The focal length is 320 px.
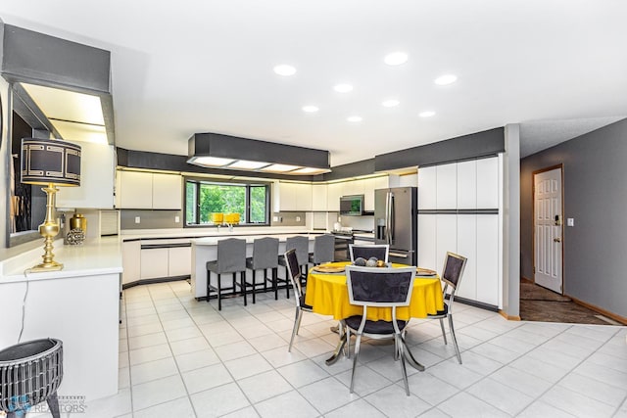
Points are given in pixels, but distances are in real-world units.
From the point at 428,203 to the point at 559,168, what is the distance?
2.20 m

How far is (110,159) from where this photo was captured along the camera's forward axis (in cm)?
350

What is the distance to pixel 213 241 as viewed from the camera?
465cm

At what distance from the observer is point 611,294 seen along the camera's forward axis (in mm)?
4023

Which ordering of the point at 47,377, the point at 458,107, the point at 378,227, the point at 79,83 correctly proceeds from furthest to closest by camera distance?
the point at 378,227
the point at 458,107
the point at 79,83
the point at 47,377

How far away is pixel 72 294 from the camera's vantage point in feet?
6.93

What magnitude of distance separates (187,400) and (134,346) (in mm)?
1220

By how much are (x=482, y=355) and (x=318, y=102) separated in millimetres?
2817

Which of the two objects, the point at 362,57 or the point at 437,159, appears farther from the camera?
the point at 437,159

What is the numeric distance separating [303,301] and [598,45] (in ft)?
9.73

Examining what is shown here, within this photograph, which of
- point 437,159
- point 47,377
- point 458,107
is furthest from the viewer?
point 437,159

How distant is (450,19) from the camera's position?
1825 mm

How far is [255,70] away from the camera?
8.20 ft

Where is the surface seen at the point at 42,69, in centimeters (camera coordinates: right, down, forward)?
(-165, -85, 196)

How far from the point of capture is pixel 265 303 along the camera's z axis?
4.52 m

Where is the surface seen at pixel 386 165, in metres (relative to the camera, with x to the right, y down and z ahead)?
(1.31, -0.77, 5.78)

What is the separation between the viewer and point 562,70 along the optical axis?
247cm

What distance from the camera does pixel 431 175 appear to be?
4.94 meters

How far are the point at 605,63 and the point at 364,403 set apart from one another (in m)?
2.97

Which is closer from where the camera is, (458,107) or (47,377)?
(47,377)

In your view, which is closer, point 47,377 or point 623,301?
point 47,377

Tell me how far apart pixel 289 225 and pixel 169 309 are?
386cm

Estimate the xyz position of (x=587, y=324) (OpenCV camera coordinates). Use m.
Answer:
(3.20, 1.35, 3.78)
